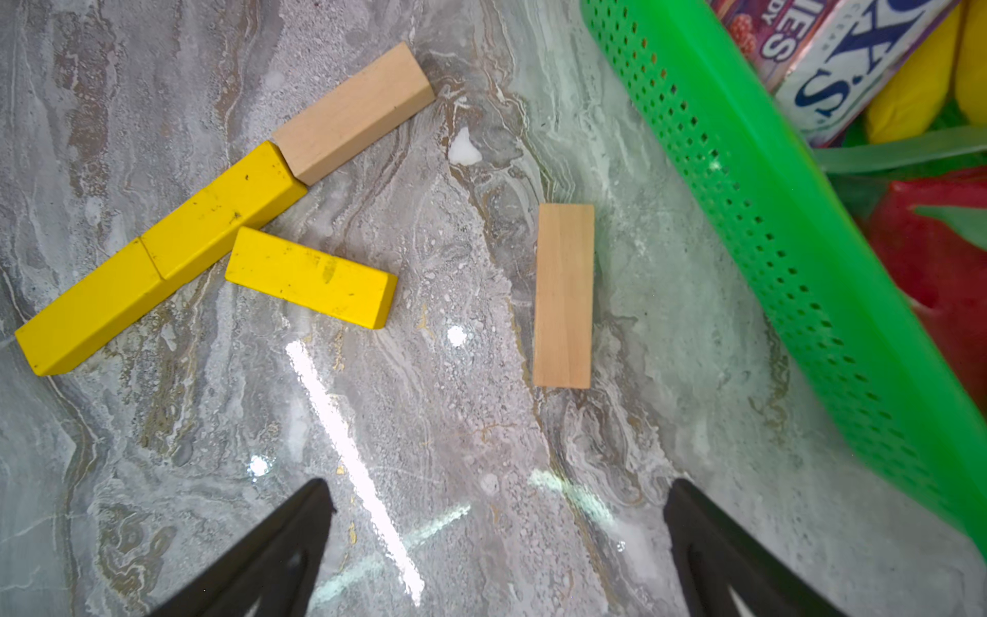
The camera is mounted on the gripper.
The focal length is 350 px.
1. How much is the width of the yellow block at pixel (275, 266)?
29 millimeters
2. How much is the width of the wooden block at pixel (563, 260)?
29 millimeters
3. Quick one: depth of the yellow block at pixel (275, 266)?
190 millimeters
4. The yellow block at pixel (275, 266) — how long is it?
93 millimeters
